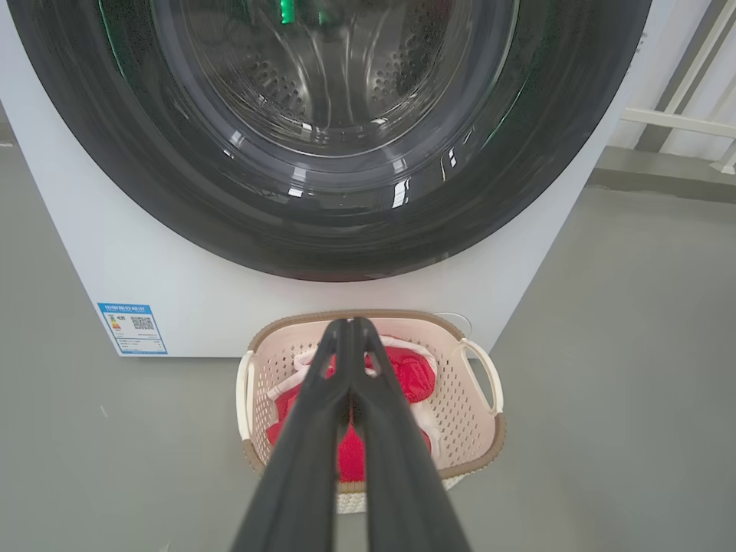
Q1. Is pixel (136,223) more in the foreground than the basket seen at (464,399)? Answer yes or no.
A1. yes

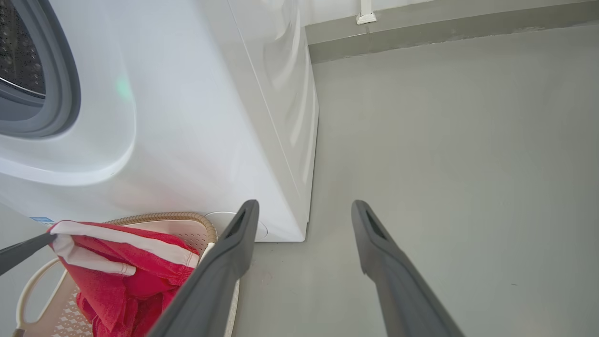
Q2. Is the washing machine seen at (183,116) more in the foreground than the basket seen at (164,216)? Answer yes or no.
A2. yes

